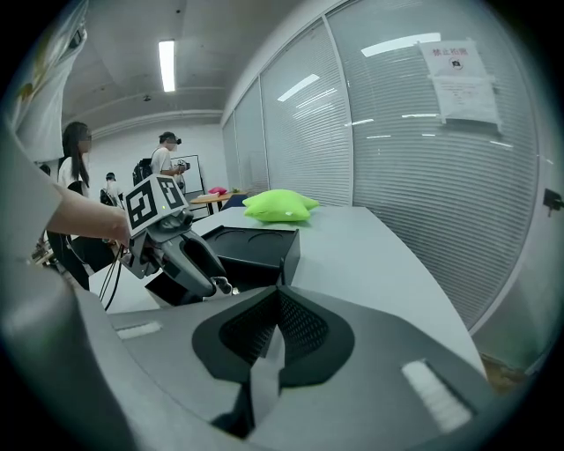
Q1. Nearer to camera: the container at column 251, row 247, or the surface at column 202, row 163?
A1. Pretty sure it's the container at column 251, row 247.

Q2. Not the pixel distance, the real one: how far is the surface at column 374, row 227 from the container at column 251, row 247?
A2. About 46.2 cm apart.

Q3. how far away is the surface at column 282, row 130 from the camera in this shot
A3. 116.9 cm, roughly.

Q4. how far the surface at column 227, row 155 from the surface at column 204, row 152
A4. About 67.2 cm apart.

